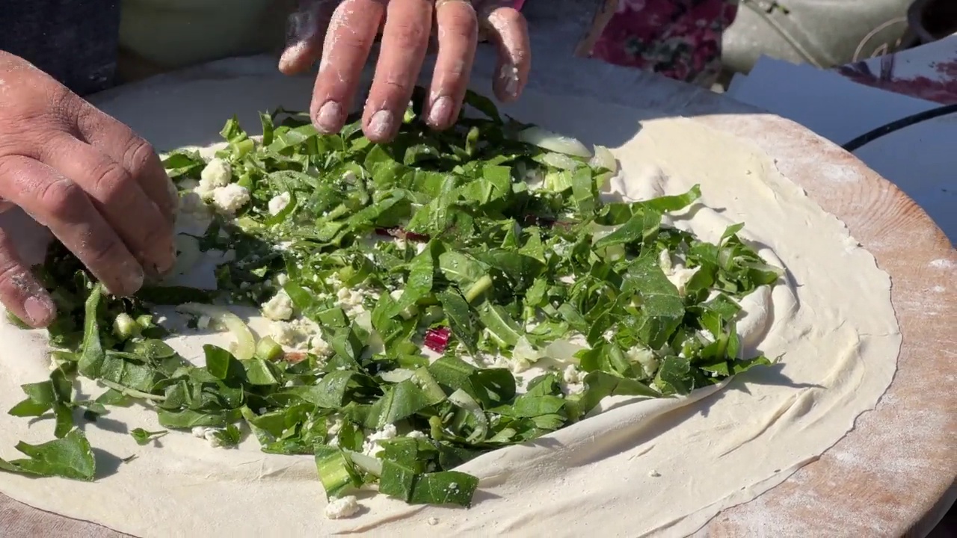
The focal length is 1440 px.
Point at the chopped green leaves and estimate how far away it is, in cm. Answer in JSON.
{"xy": [396, 297], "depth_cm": 71.7}
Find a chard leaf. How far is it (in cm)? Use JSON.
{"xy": [92, 336], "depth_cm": 66.9}
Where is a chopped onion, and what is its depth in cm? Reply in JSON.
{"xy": [228, 323], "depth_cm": 70.2}
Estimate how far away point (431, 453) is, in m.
0.631
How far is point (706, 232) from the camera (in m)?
0.789
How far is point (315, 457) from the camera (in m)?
0.630
